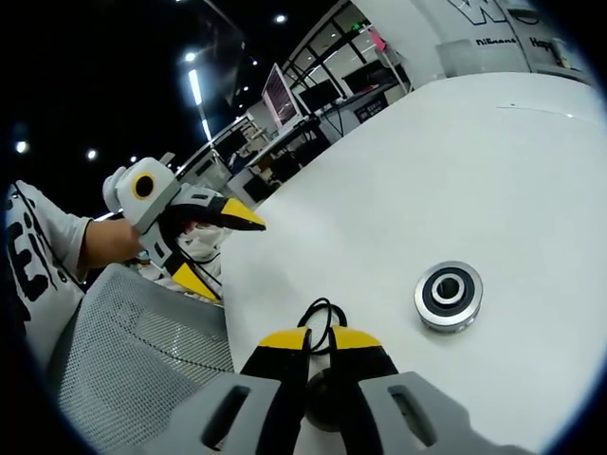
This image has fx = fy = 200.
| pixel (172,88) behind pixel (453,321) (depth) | 186.4 centimetres. |
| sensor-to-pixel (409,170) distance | 23.1 centimetres. |
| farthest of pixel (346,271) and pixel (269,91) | Pixel (269,91). |
